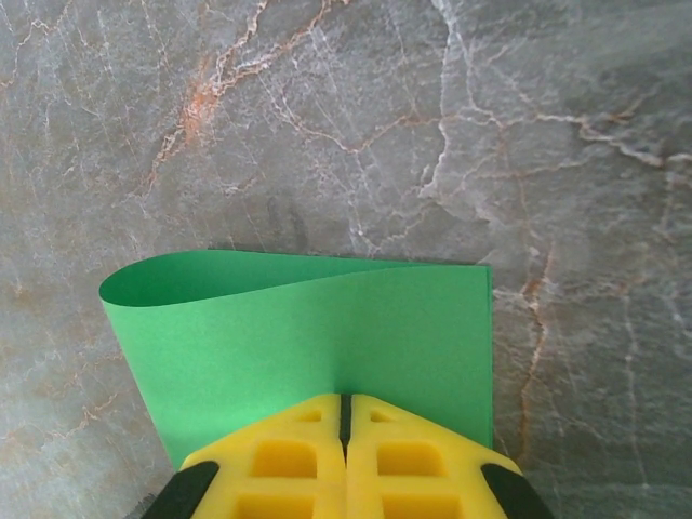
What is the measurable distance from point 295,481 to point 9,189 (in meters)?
0.188

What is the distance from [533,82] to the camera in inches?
2.39

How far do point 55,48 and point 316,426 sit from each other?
140 millimetres

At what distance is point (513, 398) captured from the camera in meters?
0.073

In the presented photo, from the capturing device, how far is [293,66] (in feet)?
0.273

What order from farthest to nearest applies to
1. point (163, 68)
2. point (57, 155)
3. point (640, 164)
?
point (57, 155) → point (163, 68) → point (640, 164)

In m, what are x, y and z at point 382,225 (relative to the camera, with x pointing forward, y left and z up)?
(0.080, -0.006, 0.006)

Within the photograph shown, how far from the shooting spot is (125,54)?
11.2 centimetres

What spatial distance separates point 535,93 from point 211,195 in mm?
76

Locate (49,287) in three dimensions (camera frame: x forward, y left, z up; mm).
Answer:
(174, 125, -13)

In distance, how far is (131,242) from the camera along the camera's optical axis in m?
0.131

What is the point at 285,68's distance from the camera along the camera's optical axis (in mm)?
84

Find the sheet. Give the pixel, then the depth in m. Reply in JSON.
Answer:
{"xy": [324, 324], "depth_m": 0.089}

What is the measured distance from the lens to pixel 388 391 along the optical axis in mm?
88

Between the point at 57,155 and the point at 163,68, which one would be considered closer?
the point at 163,68

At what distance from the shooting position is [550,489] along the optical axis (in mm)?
73

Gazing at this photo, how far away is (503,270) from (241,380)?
69 millimetres
